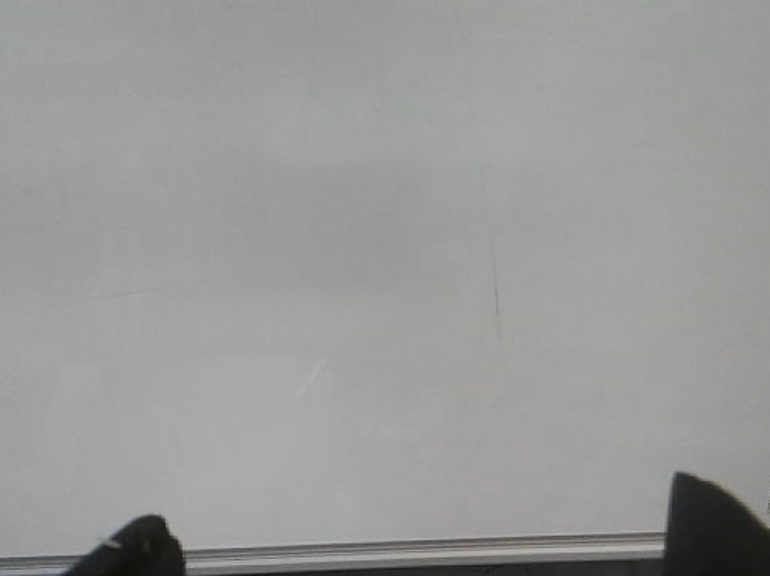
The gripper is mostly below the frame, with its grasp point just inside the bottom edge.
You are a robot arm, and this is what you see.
Measure how far the whiteboard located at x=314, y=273 is from the gripper's fingertips.

~25.1 centimetres.

